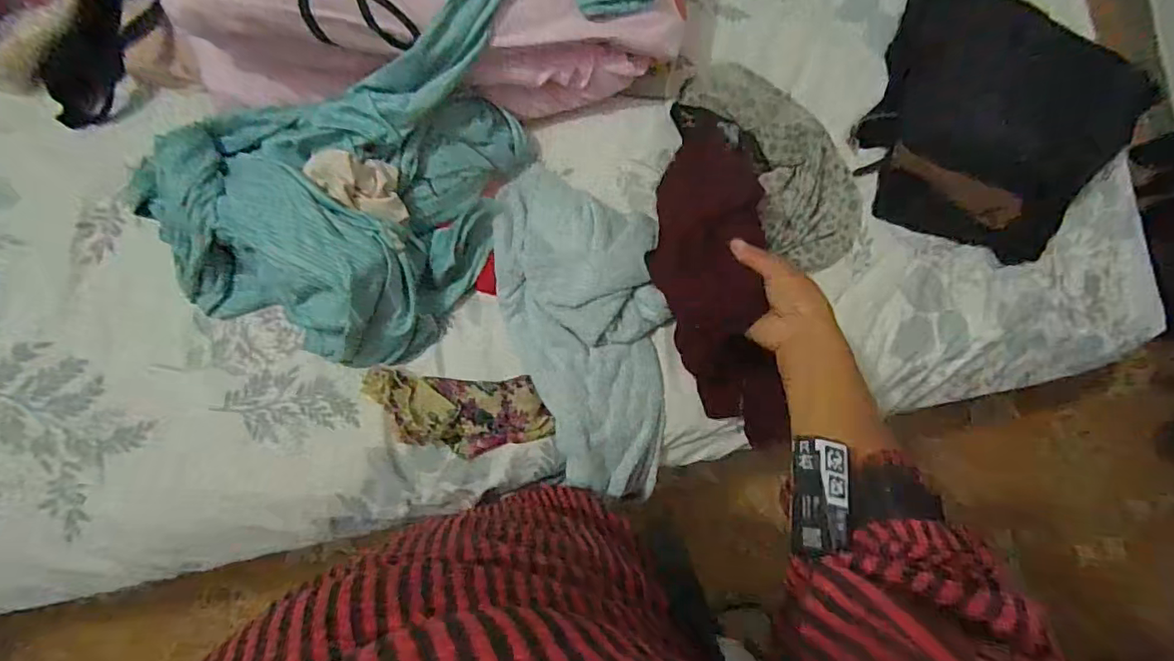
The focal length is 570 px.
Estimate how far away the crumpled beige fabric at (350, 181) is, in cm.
63.4
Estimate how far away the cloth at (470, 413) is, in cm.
69.9
